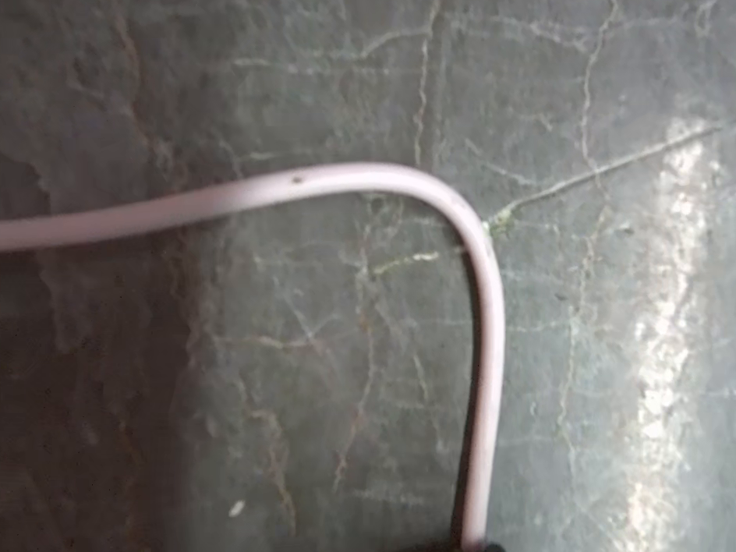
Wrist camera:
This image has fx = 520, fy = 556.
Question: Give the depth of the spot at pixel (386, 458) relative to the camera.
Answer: 9.7 centimeters

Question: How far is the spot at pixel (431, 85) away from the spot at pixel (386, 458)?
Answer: 6.3 centimeters

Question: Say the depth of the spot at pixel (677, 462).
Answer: 9.0 centimeters

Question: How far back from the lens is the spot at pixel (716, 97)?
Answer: 8.6 centimeters

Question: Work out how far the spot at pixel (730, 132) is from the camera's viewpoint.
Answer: 8.6 centimeters

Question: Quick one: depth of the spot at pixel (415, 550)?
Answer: 9.7 centimeters

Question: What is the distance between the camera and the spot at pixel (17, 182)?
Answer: 10.2 centimeters

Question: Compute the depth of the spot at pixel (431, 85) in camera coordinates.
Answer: 9.2 centimeters

